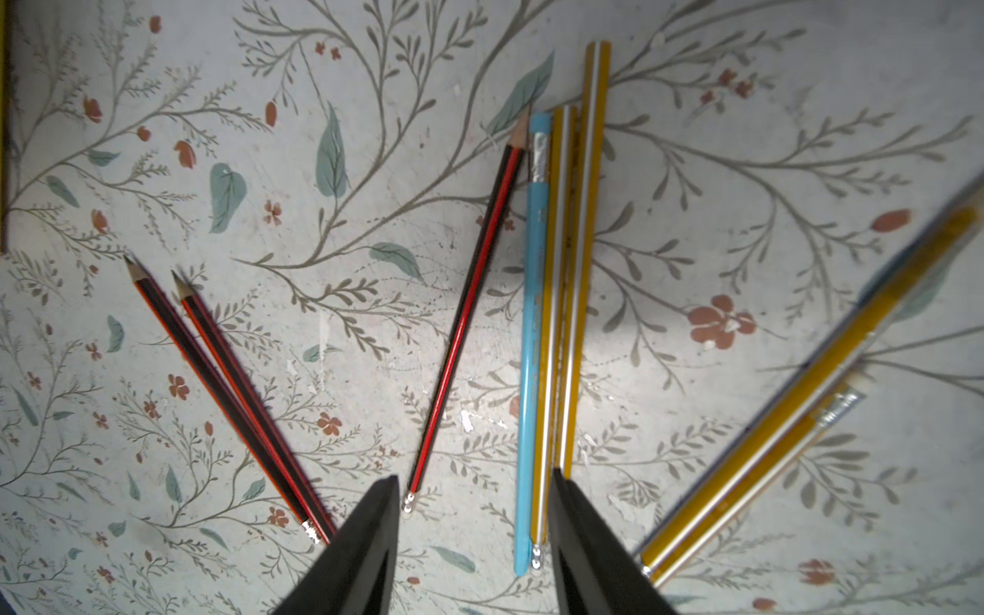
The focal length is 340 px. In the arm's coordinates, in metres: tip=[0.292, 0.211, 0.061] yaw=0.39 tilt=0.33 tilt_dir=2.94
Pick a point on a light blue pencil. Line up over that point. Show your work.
Light blue pencil: pixel (532, 346)
Going straight down, the gripper lands at: (515, 391)
Error right in the picture: about 0.007 m
Error up in the picture: about 0.022 m
Picture right, in the arm's axes = (cos(yaw), sin(yaw)) = (cos(0.39), sin(0.39)) = (0.925, 0.380)
Picture up, in the arm's axes = (-sin(yaw), cos(yaw)) = (-0.380, 0.925)
Move = error right * picture right + error up * picture up = 0.007 * (0.925, 0.380) + 0.022 * (-0.380, 0.925) = (-0.002, 0.023) m
New position = tip + move = (0.292, 0.211) + (-0.002, 0.023) = (0.290, 0.234) m
Distance to move = sqrt((-0.002)^2 + 0.023^2) = 0.023 m
Already lined up (within 0.02 m)? 0.023 >= 0.02, so no
